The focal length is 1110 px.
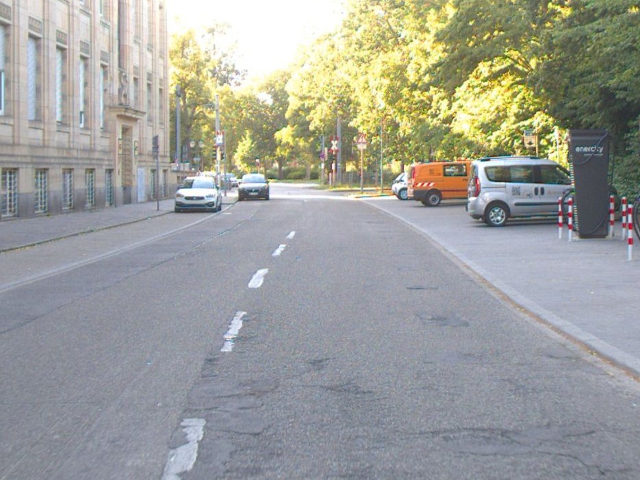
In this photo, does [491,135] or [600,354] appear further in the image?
[491,135]

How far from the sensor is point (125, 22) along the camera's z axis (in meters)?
50.4

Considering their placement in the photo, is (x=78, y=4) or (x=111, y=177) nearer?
(x=78, y=4)

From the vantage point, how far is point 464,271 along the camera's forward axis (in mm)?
18410

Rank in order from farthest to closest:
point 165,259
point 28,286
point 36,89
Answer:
point 36,89, point 165,259, point 28,286

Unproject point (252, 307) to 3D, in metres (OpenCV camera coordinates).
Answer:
(-0.79, 0.76, 13.30)

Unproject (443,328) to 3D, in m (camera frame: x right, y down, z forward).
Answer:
(1.29, 0.88, 11.60)

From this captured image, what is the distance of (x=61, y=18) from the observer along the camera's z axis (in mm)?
39894

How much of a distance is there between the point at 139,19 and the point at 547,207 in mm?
28819

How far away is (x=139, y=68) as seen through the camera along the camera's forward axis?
2119 inches

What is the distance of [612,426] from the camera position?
23.1 ft

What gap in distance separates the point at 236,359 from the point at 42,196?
29.6 m

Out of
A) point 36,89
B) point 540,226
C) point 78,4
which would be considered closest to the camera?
point 540,226

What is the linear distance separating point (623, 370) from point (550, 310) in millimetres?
3601

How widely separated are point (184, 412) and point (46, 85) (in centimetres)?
3181

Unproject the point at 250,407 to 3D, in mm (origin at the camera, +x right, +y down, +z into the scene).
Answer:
(-463, 1075, 7609)

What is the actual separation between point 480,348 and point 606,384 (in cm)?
195

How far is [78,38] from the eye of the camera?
4150cm

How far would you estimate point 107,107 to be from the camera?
47.4m

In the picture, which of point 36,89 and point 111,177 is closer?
point 36,89

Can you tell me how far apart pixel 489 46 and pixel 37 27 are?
16.3 metres

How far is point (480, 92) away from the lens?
47.3 meters

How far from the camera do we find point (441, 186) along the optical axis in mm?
50457
